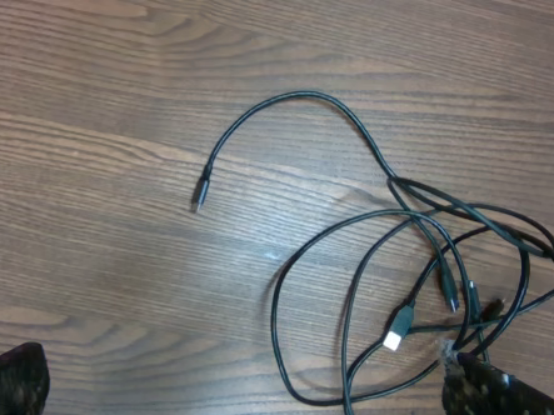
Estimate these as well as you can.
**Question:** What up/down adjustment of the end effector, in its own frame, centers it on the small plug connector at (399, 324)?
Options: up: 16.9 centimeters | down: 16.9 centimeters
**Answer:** down: 16.9 centimeters

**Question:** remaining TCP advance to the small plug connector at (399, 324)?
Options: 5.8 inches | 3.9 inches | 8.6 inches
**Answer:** 8.6 inches

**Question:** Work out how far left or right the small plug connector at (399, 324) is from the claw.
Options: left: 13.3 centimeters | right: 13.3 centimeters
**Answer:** right: 13.3 centimeters

